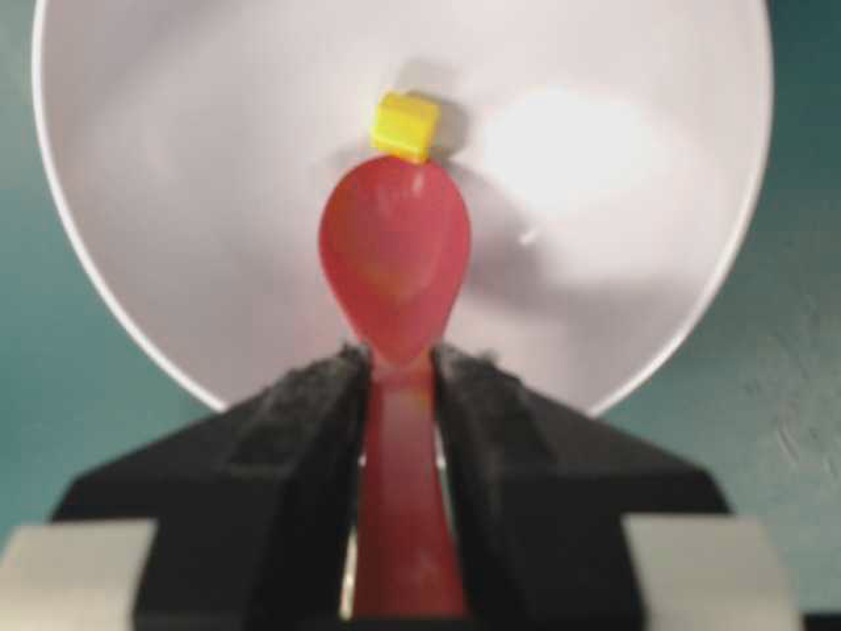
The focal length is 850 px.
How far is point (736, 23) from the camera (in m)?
0.16
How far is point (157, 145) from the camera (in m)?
0.21
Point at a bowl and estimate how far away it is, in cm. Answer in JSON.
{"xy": [171, 171], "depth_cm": 21.4}
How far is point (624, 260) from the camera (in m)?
0.20
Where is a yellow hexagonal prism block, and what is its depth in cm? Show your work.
Position in the image: (404, 125)
Endpoints: (400, 158), (412, 93)
Span in pixels = √((412 - 400)² + (158 - 93)²) = 66 px
Physical span ≈ 1.6 cm
Distance = focal length × physical span / span in pixels = 850 × 1.6 / 66 = 20.6 cm
